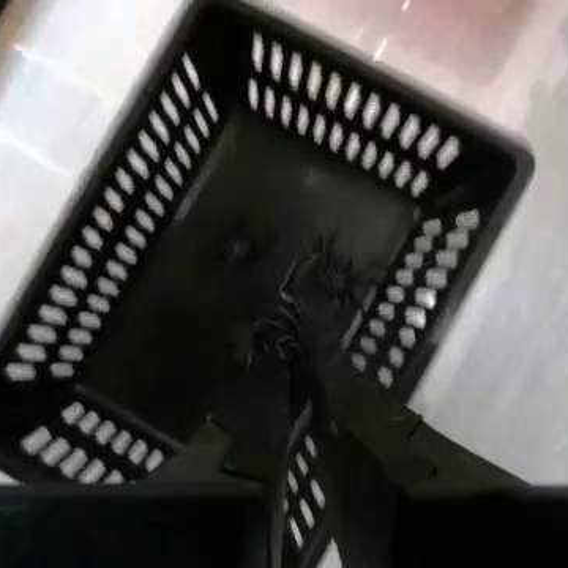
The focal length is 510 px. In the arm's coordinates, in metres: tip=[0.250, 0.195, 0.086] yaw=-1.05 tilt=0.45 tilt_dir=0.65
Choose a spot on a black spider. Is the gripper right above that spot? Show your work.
Black spider: pixel (289, 308)
Spot straight below the gripper: (295, 361)
Error right in the image ≈ -0.002 m
Error up in the image ≈ 0.020 m
Image right, in the arm's axes = (cos(yaw), sin(yaw)) = (cos(-1.05), sin(-1.05)) = (0.498, -0.867)
Image up, in the arm's axes = (-sin(yaw), cos(yaw)) = (0.867, 0.498)
Move = error right × image right + error up × image up = -0.002 × (0.498, -0.867) + 0.020 × (0.867, 0.498) = (0.016, 0.012) m
Goal = tip + move = (0.250, 0.195) + (0.016, 0.012) = (0.266, 0.207) m
Length of the move = √(0.016² + 0.012²) = 0.02000 m
Lined up (within 0.02 m)? 0.02000 ≥ 0.02, so no
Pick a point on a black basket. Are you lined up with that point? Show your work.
Black basket: pixel (62, 338)
Spot straight below the gripper: (295, 361)
Error right in the image ≈ -0.080 m
Error up in the image ≈ 0.009 m
Image right, in the arm's axes = (cos(yaw), sin(yaw)) = (cos(-1.05), sin(-1.05)) = (0.498, -0.867)
Image up, in the arm's axes = (-sin(yaw), cos(yaw)) = (0.867, 0.498)
Move = error right × image right + error up × image up = -0.080 × (0.498, -0.867) + 0.009 × (0.867, 0.498) = (-0.032, 0.074) m
Goal = tip + move = (0.250, 0.195) + (-0.032, 0.074) = (0.218, 0.269) m
Length of the move = √((-0.032)² + 0.074²) = 0.081 m
Lined up (within 0.02 m)? 0.081 ≥ 0.02, so no
